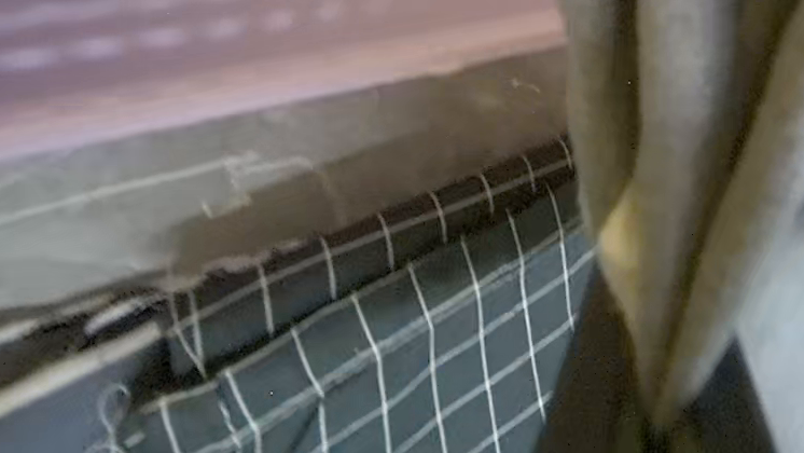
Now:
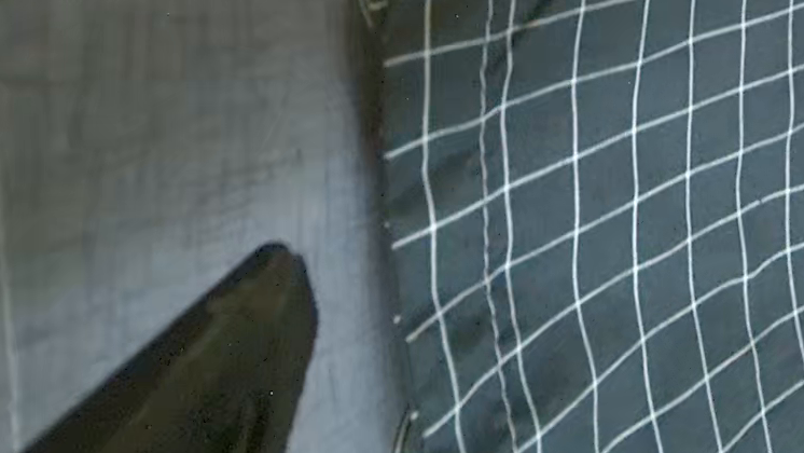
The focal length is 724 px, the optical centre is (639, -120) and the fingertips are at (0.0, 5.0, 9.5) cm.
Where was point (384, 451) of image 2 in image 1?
out of view
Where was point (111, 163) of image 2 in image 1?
out of view
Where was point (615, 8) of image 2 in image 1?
[355, 432]
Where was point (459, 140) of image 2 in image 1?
out of view
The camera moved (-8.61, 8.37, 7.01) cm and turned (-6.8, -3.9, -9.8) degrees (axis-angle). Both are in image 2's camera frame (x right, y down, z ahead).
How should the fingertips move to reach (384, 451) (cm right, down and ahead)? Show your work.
Same point in image 1: out of view, so can't triangulate
Depth by eye: about 14.2 cm
Right of the camera: about -5.0 cm
Down from the camera: about 10.5 cm
From the fingertips = (right, down, depth) - fingertips = (-5.0, 10.5, 14.2) - (0.0, 5.0, 9.5) = (-5.0, 5.5, 4.7) cm
Would the fingertips close on that exact spot? no
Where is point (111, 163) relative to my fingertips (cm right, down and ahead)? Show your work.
Same point in image 1: out of view, so can't triangulate
Depth by eye: about 12.3 cm
Right of the camera: about -9.0 cm
Down from the camera: about 4.5 cm
From the fingertips = (right, down, depth) - fingertips = (-9.0, 4.5, 12.3) - (0.0, 5.0, 9.5) = (-9.0, -0.5, 2.8) cm
Would the fingertips close on that exact spot? no
